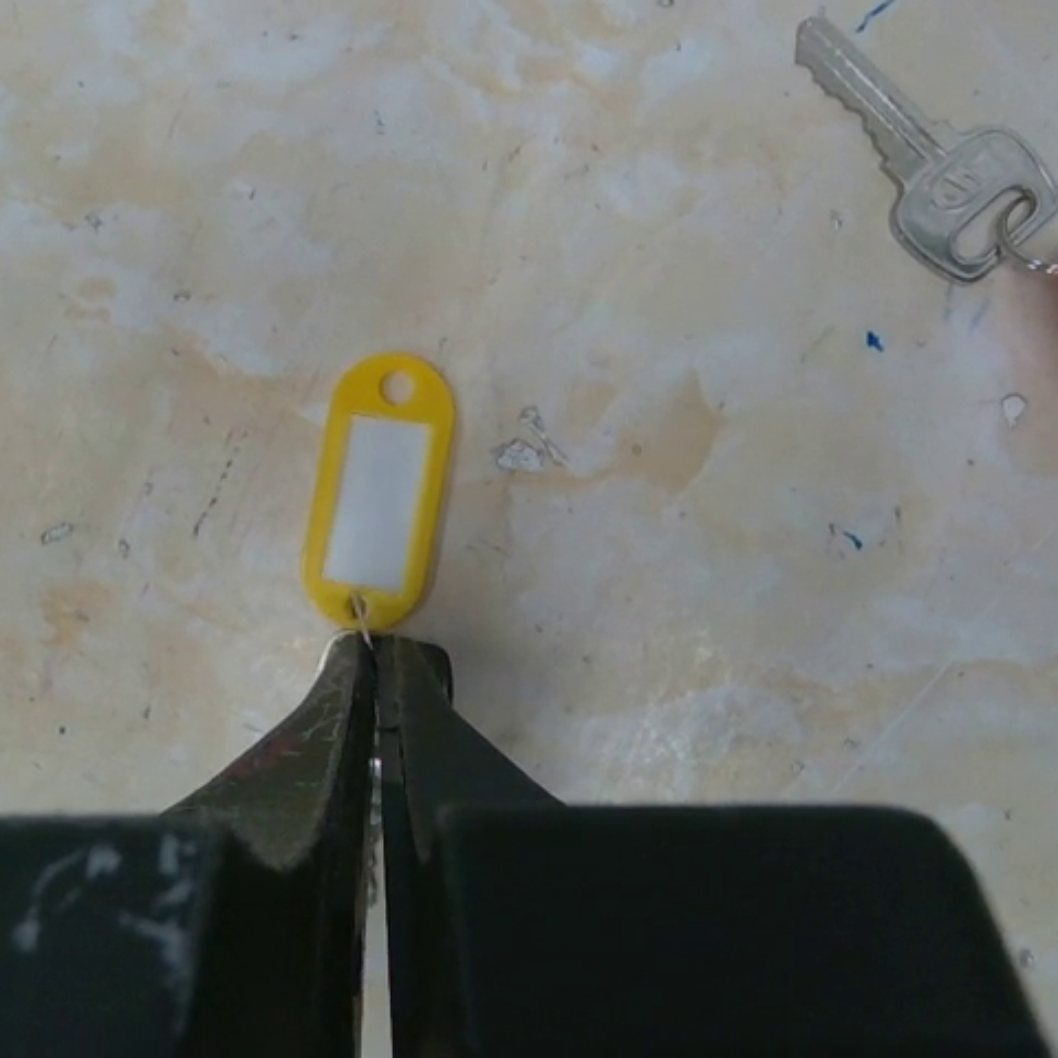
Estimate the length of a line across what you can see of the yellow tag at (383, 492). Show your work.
Actual size ≈ 2.2 cm
Edges: (318, 481), (442, 502)
Size in pixels = √((442 - 318)² + (502 - 481)²) = 126 px
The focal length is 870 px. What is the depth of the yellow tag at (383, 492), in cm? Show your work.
Depth = focal length × actual size / size in pixels = 870 × 2.2 / 126 = 15.2 cm
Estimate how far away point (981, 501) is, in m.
0.15
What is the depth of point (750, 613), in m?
0.15
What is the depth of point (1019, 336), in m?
0.14
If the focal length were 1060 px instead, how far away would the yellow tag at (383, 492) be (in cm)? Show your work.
Depth = focal length × actual size / size in pixels = 1060 × 2.2 / 126 = 18.5 cm
